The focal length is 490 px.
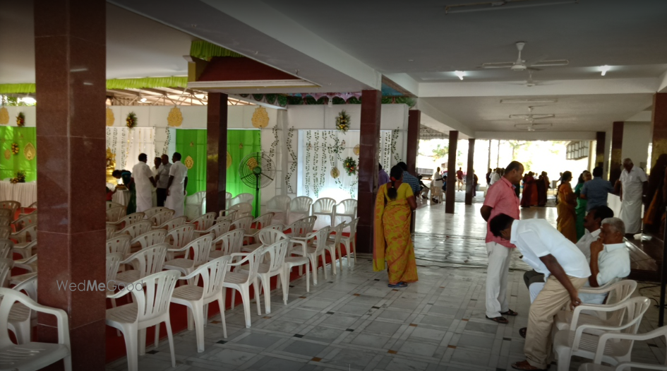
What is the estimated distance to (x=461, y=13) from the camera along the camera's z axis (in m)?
4.89

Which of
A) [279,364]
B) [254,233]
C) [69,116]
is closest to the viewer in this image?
[69,116]

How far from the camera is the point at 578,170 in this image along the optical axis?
99.8 feet

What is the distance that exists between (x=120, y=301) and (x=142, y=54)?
4910 millimetres

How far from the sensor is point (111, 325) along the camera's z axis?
10.8ft

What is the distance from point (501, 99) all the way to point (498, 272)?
6704 millimetres

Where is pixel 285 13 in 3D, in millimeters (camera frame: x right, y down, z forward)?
(-501, -1798, 5141)

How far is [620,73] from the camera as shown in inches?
336

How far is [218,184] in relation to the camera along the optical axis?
923cm

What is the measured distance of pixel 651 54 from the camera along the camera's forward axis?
6.47 metres

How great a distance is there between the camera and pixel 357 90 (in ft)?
27.7

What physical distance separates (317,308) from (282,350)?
1.17 meters

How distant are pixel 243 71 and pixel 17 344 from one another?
572 cm

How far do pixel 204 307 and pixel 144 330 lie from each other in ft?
2.72

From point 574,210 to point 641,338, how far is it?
6096 millimetres

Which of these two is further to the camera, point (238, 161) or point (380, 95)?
point (238, 161)

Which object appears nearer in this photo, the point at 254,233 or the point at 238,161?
the point at 254,233

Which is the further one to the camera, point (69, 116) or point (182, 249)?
point (182, 249)

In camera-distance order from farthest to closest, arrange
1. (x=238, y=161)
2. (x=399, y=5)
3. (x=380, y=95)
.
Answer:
(x=238, y=161) → (x=380, y=95) → (x=399, y=5)

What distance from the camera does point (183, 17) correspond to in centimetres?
443

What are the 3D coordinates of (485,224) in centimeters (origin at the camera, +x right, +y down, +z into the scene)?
(392, 100, 1271)

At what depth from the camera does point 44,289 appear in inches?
121

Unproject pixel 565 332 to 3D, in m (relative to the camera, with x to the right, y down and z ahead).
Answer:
(1.59, 1.01, 3.38)
